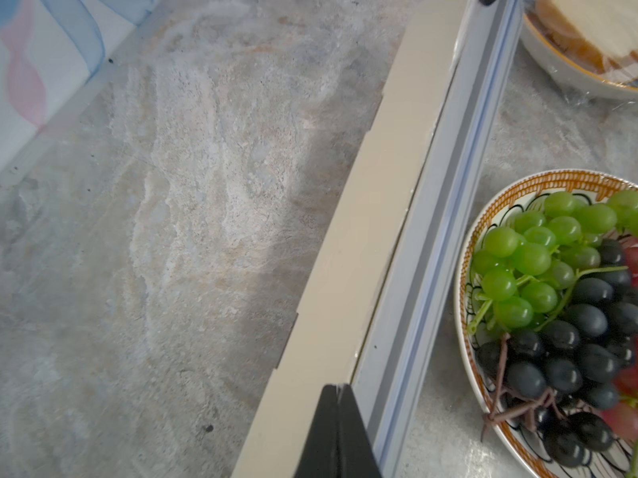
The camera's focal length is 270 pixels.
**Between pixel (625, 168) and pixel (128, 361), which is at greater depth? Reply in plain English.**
Looks like pixel (625, 168).

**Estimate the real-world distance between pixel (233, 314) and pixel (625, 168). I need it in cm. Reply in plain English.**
Just about 36.6 cm.

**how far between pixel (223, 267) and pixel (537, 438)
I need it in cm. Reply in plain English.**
Straight line: 22.5 cm.

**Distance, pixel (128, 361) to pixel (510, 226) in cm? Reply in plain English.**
Roughly 28.9 cm.

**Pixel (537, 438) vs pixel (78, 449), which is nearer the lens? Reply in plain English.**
Pixel (537, 438) is nearer.

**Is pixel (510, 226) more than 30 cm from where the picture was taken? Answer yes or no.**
no

